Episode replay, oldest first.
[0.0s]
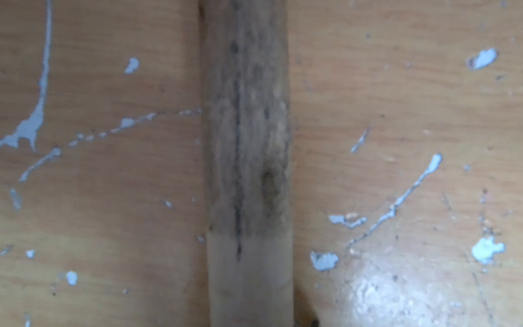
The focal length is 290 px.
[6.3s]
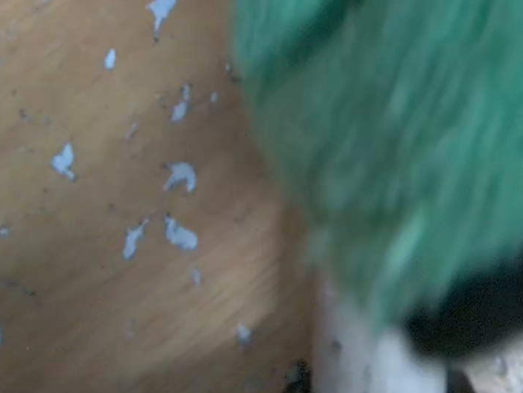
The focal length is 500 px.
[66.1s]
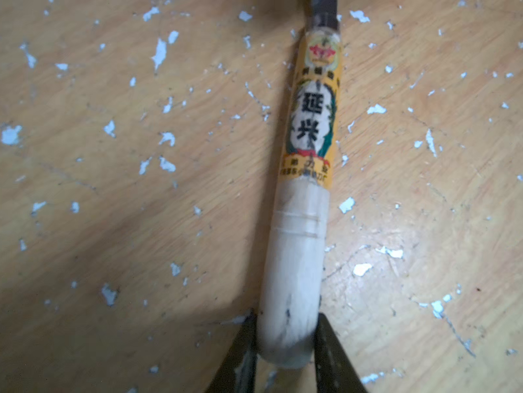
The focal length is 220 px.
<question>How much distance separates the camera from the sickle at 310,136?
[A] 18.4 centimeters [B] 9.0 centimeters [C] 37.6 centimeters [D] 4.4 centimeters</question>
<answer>[B]</answer>
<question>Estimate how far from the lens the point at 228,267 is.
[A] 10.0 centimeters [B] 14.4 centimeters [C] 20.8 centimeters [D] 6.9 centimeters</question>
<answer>[A]</answer>
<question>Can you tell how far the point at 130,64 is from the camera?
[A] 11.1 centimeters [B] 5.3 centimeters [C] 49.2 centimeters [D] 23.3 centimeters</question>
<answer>[A]</answer>
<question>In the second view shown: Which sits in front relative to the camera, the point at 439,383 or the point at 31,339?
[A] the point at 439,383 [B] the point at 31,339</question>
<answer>[A]</answer>
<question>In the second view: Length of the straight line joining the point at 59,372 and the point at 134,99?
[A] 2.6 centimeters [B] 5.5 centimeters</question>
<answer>[B]</answer>
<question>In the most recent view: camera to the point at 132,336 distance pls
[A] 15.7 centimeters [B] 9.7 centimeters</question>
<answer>[B]</answer>
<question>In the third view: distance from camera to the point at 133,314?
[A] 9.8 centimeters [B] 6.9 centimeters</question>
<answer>[A]</answer>
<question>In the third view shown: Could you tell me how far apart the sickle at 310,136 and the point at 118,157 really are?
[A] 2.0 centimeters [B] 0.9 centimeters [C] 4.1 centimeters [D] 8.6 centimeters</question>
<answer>[D]</answer>
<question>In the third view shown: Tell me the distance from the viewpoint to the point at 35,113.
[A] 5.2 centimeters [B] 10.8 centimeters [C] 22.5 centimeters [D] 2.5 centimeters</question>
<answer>[B]</answer>
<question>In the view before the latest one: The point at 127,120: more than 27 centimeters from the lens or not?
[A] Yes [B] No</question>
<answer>[B]</answer>
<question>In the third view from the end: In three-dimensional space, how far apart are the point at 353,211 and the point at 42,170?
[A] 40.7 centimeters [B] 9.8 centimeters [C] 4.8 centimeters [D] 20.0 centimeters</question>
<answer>[B]</answer>
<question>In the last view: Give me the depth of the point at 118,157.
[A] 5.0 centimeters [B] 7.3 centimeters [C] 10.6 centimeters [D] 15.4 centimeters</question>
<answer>[C]</answer>
